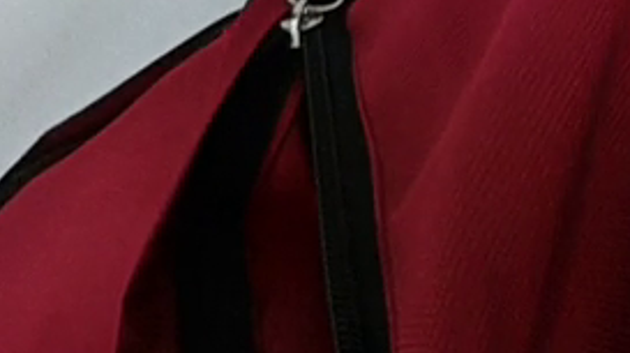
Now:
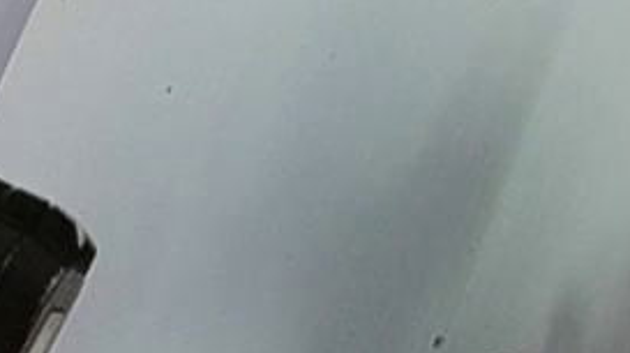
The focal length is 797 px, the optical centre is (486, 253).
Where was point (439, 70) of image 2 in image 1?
out of view
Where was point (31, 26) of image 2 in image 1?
out of view
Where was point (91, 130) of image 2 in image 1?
out of view
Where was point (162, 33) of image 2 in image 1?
out of view
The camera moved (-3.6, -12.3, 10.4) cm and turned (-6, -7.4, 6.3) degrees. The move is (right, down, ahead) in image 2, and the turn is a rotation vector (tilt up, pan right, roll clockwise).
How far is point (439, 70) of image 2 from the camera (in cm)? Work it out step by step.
Match in image 1: out of view, so can't triangulate
Depth ≈ 27.6 cm
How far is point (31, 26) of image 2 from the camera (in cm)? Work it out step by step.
Match in image 1: out of view, so can't triangulate
Depth ≈ 40.9 cm
